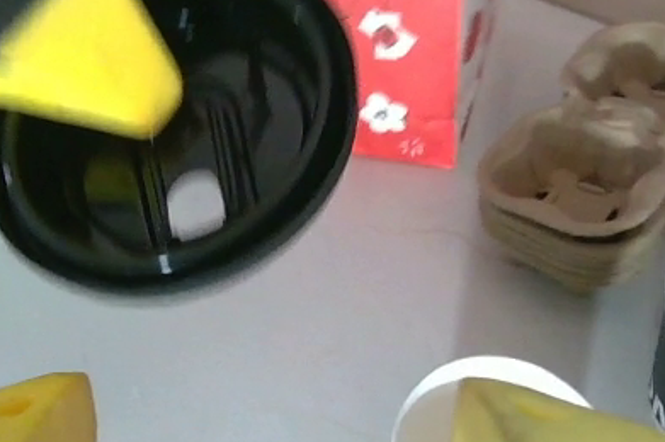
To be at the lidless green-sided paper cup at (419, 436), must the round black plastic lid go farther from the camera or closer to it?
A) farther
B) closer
A
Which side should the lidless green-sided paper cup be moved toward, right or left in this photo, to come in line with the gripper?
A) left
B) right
A
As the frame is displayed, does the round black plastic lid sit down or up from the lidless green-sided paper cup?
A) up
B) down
A
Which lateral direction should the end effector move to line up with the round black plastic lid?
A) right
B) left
B
